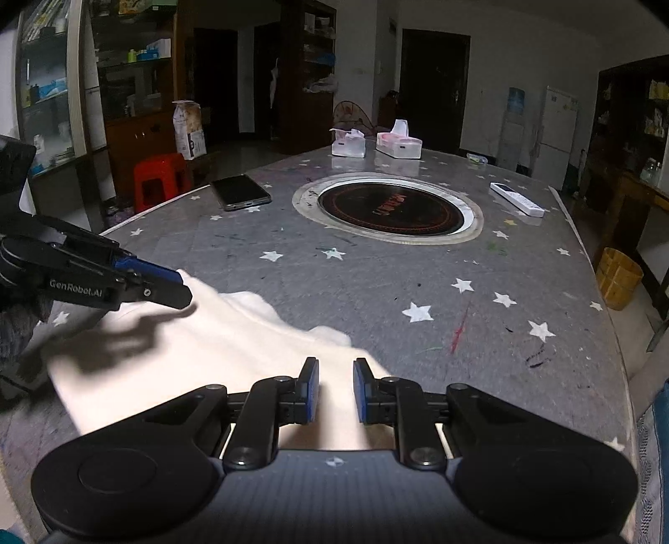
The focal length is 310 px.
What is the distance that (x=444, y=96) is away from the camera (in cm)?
382.9

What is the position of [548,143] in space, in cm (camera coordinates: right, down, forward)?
(288.9, -196.7, 310.4)

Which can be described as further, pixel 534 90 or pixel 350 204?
pixel 534 90

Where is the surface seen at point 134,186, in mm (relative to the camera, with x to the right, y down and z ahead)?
(-1355, -694, 1707)

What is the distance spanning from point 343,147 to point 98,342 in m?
0.720

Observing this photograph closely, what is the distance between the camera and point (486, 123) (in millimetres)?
3747

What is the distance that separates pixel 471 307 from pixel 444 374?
3.65 inches

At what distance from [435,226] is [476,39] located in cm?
483.5

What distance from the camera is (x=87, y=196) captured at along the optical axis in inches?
55.00

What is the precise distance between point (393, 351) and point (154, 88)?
8.902ft

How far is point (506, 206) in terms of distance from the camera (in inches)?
20.62

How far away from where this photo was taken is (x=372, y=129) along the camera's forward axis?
3.711 meters

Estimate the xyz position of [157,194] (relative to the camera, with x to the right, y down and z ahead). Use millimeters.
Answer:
(-1150, -617, 1730)

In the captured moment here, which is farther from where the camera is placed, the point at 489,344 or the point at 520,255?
the point at 520,255

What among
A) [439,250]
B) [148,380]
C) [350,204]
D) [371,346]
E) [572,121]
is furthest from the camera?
[572,121]

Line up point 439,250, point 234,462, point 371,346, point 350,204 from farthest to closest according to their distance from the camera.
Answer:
point 350,204 > point 439,250 > point 371,346 > point 234,462

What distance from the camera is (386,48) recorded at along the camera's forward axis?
3436 millimetres

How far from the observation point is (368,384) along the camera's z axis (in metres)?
0.102

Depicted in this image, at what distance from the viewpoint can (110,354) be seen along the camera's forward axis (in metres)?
0.183

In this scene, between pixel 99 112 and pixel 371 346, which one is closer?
pixel 371 346

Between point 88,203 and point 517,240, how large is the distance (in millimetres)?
2113

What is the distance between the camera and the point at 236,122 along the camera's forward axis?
171.64 inches

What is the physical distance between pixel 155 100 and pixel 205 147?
61.0 centimetres
